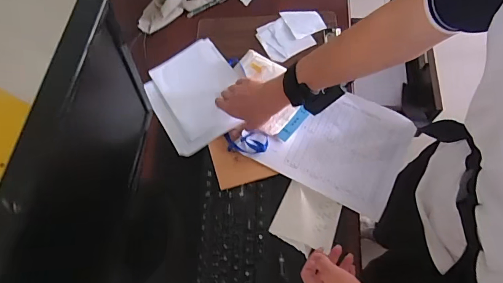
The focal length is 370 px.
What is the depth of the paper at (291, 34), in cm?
82.8
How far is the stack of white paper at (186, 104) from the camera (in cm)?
77.6
